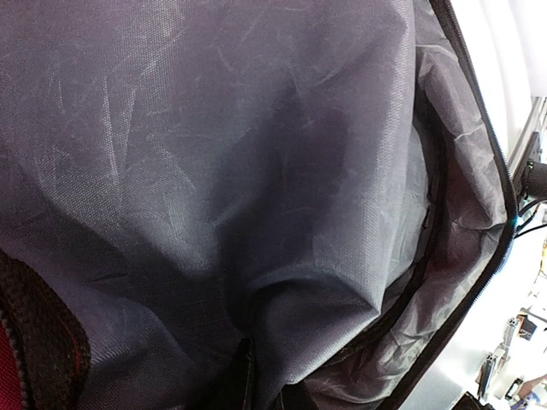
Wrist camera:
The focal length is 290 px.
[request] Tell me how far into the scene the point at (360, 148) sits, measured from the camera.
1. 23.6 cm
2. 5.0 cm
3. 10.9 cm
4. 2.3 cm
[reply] 3.
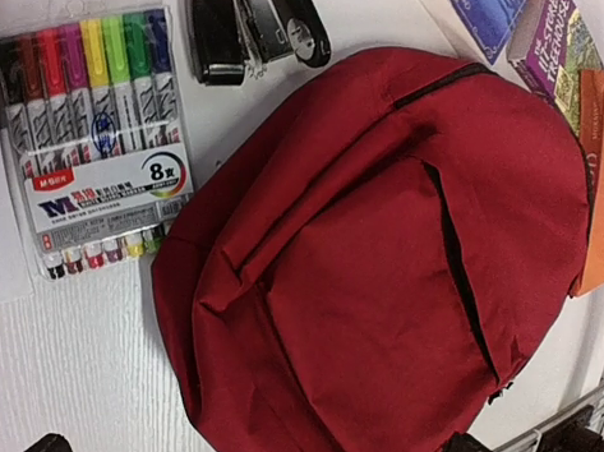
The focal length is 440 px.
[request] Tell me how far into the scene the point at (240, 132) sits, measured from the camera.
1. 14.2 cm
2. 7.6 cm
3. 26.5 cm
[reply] 3.
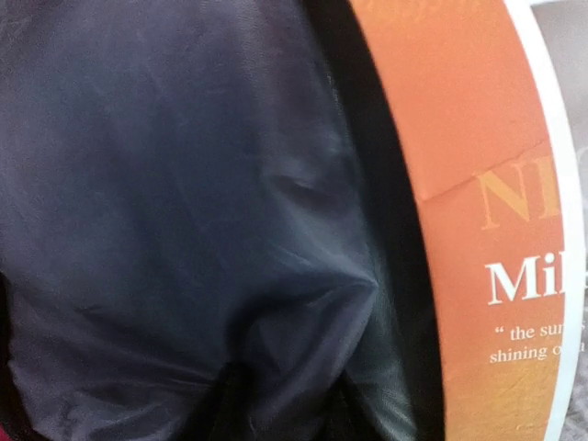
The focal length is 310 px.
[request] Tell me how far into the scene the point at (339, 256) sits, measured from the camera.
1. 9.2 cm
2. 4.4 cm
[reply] 1.
